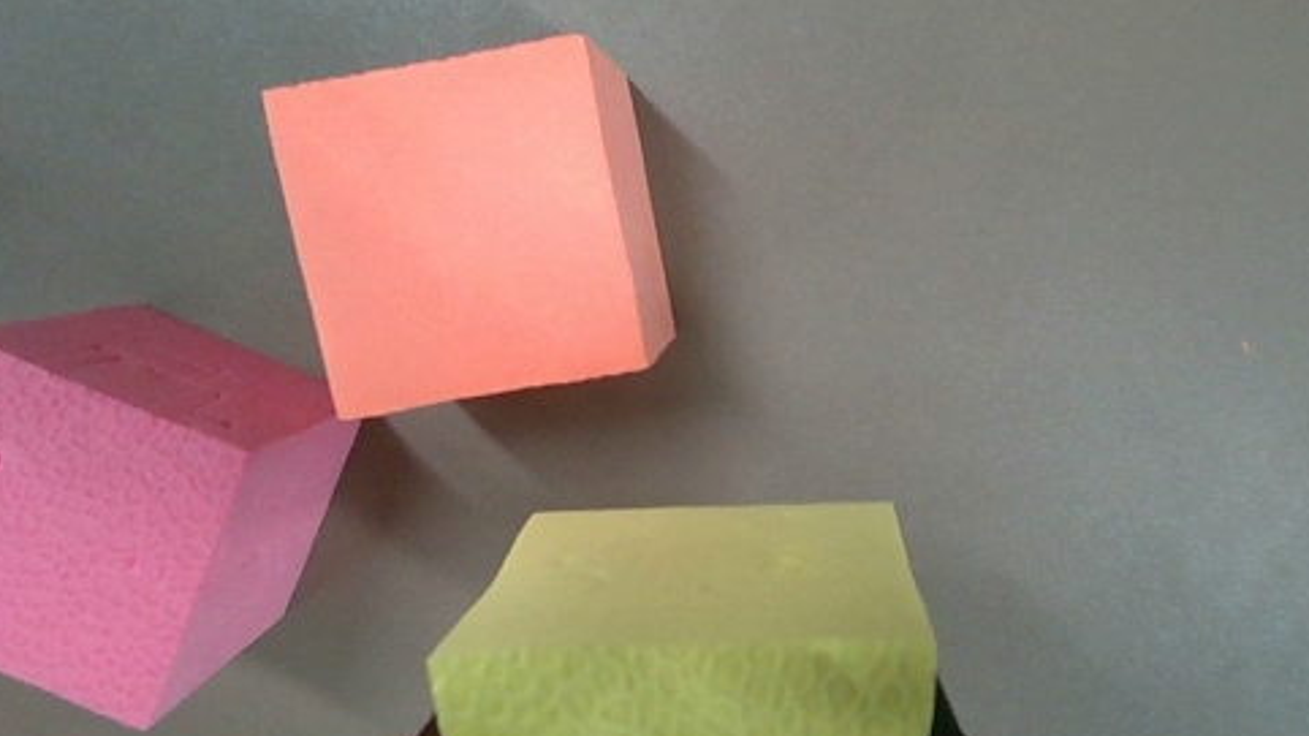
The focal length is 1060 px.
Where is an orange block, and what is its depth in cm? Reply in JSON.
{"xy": [471, 224], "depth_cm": 19.1}
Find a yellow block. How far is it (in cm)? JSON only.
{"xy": [691, 729], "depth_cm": 12.4}
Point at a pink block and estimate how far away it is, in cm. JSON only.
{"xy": [115, 503], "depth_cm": 19.6}
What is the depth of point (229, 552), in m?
0.205
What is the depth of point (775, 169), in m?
0.249
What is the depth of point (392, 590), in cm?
25.8
